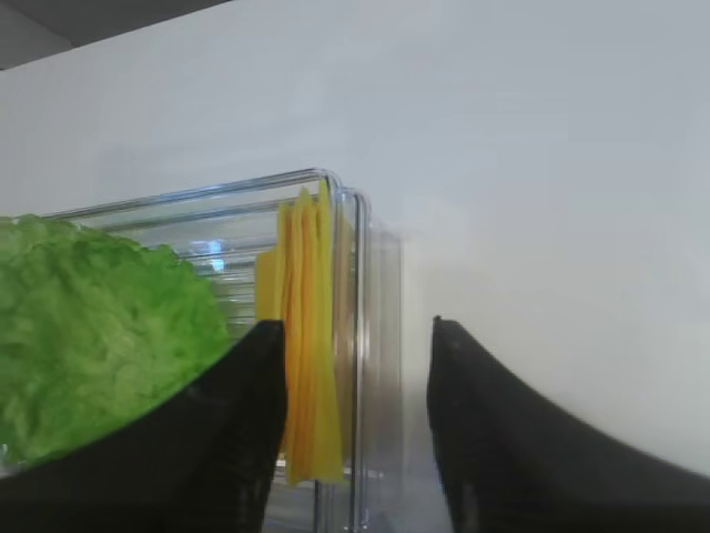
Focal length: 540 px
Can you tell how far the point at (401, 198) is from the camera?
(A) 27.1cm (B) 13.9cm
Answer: A
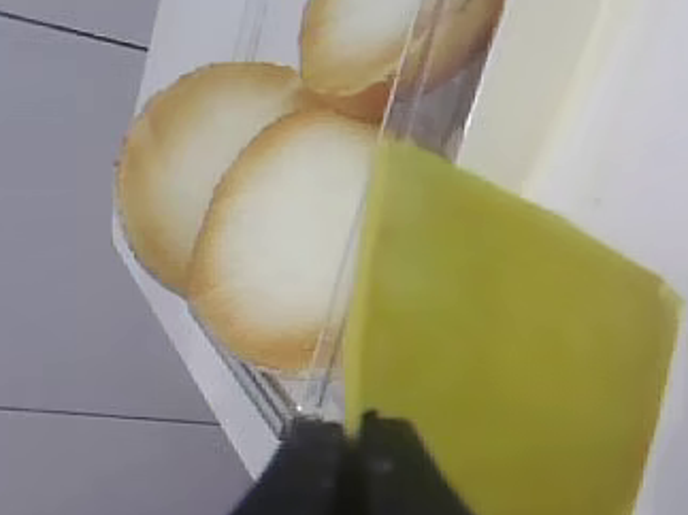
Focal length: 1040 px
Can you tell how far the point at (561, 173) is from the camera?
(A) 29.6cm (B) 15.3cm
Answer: A
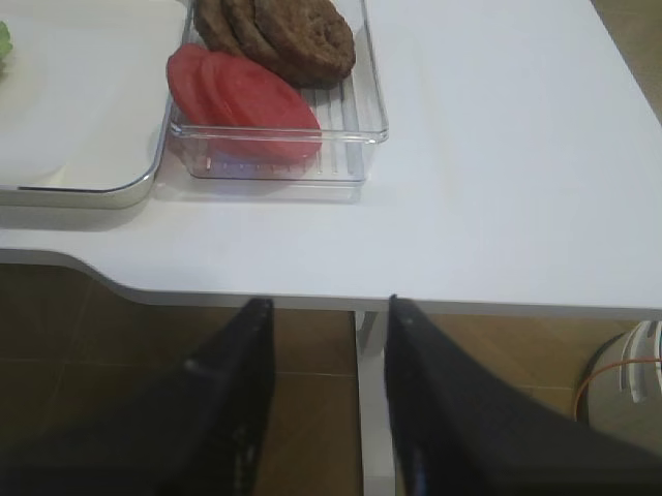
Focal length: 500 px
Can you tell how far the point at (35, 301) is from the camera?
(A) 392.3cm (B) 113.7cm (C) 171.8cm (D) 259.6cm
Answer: B
